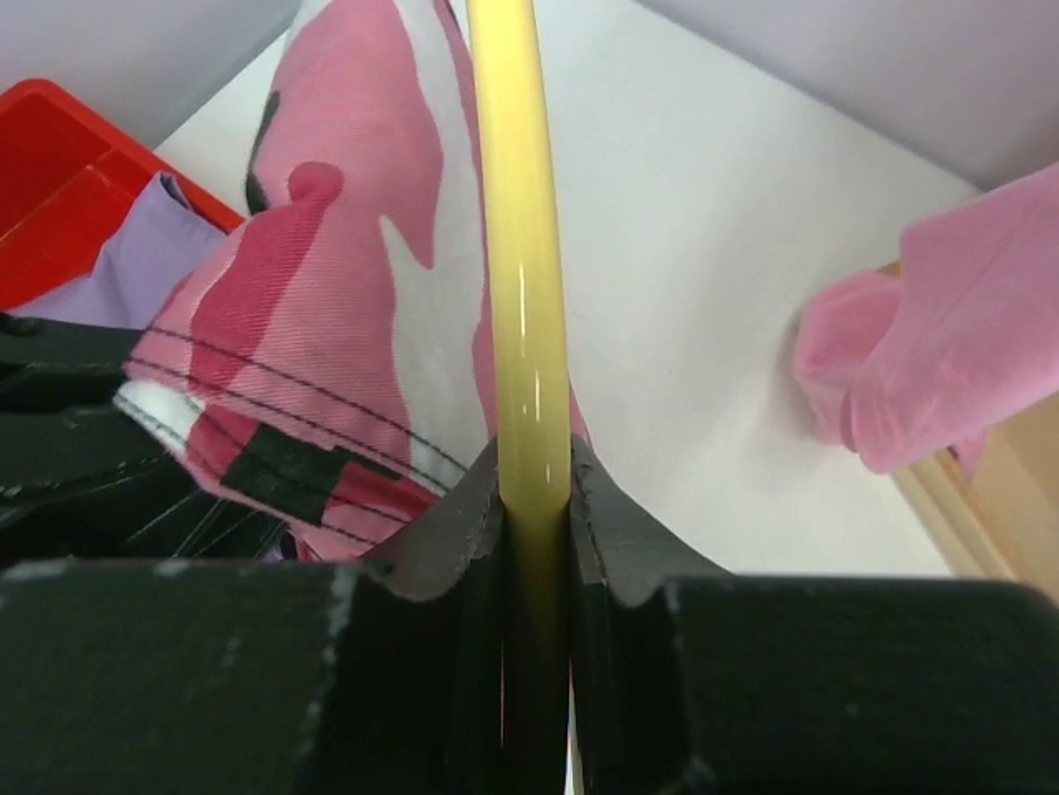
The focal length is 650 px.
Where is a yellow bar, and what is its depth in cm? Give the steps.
Position in the image: (513, 116)
Edges: (498, 397), (569, 394)
Size in the image = √((569 - 498)² + (397 - 394)²) = 71 px
Physical size ≈ 1.2 cm
Distance = focal length × physical size / size in the image = 650 × 1.2 / 71 = 11.0 cm
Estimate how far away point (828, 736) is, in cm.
3.4
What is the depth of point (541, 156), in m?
0.110
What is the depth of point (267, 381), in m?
0.125
